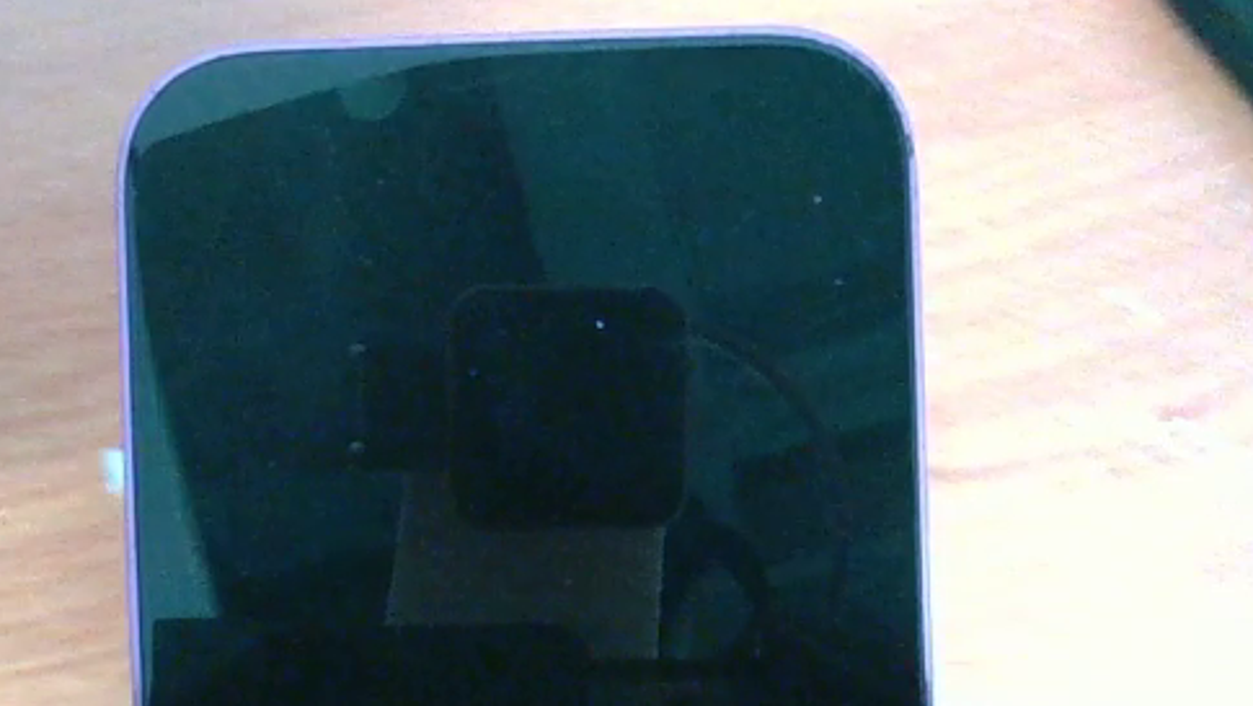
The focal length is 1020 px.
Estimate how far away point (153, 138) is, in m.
0.083
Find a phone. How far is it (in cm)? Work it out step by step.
Position in the image: (523, 386)
Endpoints: (131, 550), (924, 526)
Size in pixels = sqrt((924 - 131)^2 + (550 - 526)^2) = 793 px
Physical size ≈ 6.8 cm
Depth = focal length * physical size / size in pixels = 1020 * 6.8 / 793 = 8.7 cm
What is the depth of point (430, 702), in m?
0.085
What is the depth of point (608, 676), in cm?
8.6
